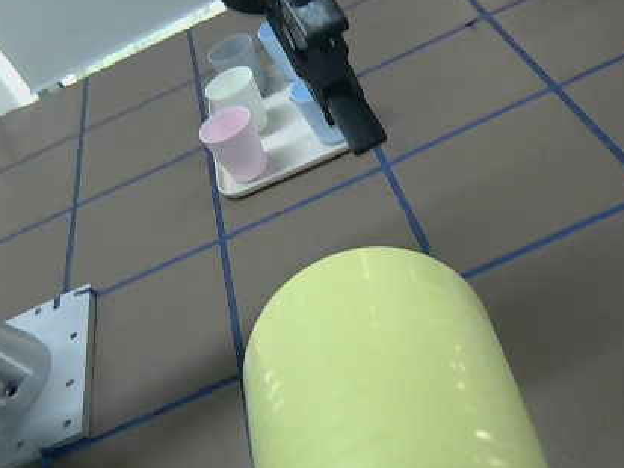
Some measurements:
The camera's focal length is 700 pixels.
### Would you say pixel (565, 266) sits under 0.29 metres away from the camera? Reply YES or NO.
NO

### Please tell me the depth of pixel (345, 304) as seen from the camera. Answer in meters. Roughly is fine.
0.16

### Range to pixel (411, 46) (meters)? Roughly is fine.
1.12

